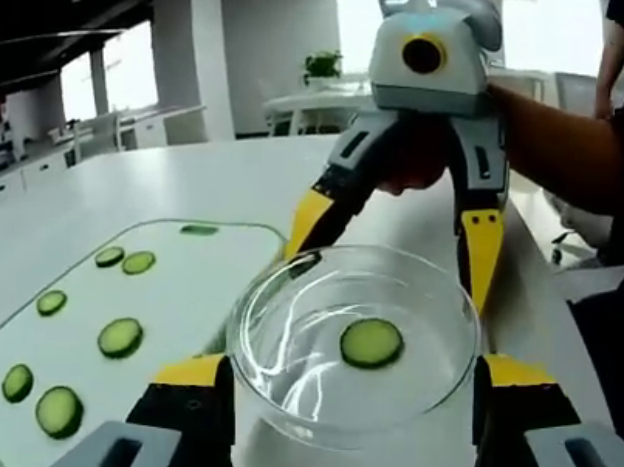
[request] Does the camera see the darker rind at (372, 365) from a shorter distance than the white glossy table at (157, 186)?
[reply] yep
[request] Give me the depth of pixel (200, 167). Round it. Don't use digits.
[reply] fifty-six centimetres
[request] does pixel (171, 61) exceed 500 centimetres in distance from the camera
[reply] nope
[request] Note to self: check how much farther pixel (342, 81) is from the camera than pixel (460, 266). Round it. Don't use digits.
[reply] two hundred fifty-eight centimetres
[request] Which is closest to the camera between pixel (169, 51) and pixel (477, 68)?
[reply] pixel (477, 68)
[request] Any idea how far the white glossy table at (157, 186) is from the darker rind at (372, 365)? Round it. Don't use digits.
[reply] forty-six centimetres
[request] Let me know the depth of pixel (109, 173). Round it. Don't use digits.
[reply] sixty-seven centimetres
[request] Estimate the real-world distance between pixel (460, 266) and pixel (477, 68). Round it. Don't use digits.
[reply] twelve centimetres
